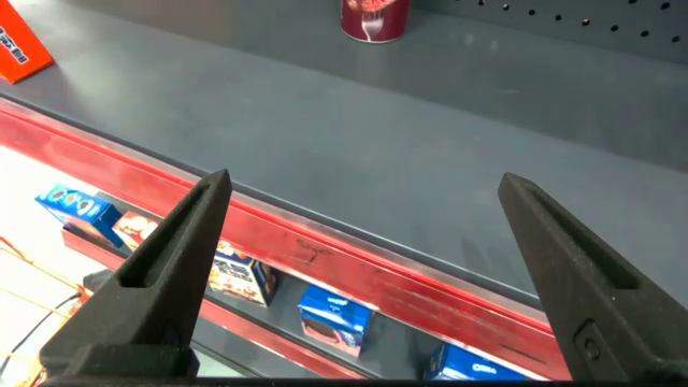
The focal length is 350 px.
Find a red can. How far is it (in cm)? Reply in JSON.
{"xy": [373, 17], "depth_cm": 33.7}
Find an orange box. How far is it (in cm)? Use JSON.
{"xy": [25, 55], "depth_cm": 30.0}
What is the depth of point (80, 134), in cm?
26.5
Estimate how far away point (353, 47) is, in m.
0.345
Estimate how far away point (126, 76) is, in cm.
30.8
